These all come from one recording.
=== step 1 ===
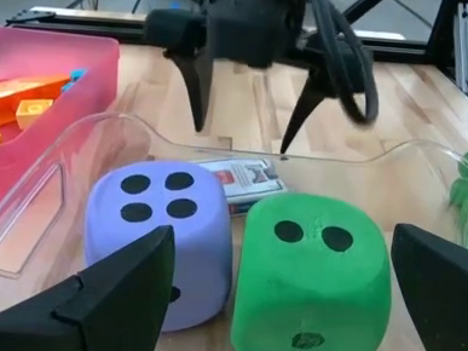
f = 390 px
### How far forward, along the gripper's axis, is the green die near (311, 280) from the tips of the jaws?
0.063 meters.

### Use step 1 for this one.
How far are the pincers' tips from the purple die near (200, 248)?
0.116 meters.

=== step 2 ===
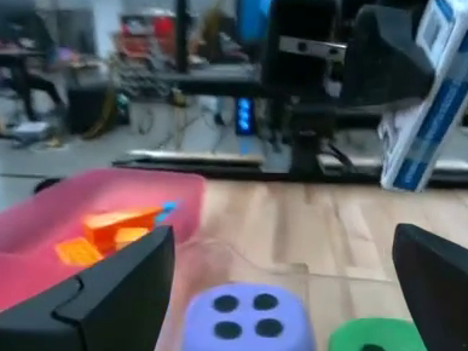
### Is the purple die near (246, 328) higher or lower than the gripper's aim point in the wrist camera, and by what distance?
Down: 0.119 meters.

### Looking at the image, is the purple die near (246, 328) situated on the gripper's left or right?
Left.

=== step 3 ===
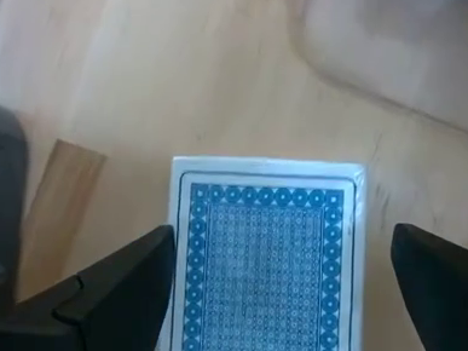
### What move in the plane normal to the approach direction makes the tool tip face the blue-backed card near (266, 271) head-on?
Left: 0.005 meters; down: 0.015 meters.

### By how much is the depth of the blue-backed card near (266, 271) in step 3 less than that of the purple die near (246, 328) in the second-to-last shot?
0.122 meters.

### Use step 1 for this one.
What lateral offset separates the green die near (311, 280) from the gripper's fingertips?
Right: 0.018 meters.

